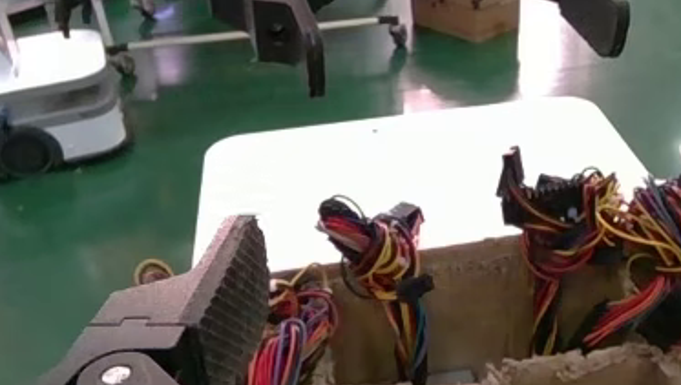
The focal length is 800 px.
estimated 3D distance, pixel <322, 159> to pixel <22, 8>:
3.21m
pixel <22, 8> depth from viewpoint:
3.88m
est. distance pixel <117, 15> to pixel <378, 20>:
1.29m
